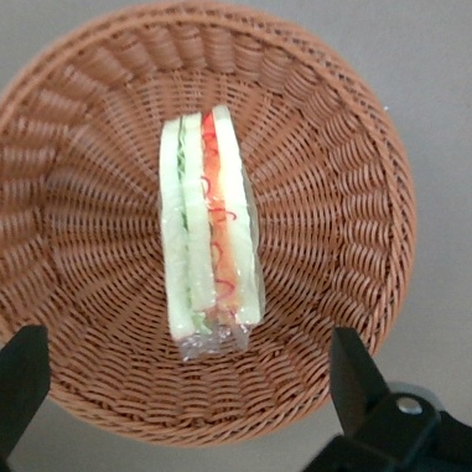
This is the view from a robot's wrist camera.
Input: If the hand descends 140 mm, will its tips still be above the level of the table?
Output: Yes
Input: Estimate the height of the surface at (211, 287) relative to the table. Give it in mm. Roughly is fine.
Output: About 123 mm
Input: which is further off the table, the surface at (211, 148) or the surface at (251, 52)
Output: The surface at (211, 148)
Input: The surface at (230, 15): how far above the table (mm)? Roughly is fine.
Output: About 54 mm
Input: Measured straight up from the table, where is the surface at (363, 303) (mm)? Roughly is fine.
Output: About 46 mm
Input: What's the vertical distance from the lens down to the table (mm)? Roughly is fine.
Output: About 359 mm
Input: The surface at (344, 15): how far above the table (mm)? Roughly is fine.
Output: About 0 mm
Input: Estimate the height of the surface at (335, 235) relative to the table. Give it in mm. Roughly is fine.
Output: About 16 mm
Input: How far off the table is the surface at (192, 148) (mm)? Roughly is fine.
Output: About 66 mm
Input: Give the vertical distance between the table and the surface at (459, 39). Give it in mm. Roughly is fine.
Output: About 0 mm
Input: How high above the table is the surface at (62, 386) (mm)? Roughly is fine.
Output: About 52 mm
